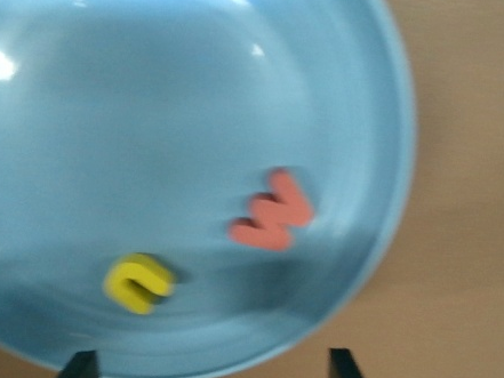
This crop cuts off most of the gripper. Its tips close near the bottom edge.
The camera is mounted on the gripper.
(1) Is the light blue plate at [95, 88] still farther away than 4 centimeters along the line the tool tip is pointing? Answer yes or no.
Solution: no
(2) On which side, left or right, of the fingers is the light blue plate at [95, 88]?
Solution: left
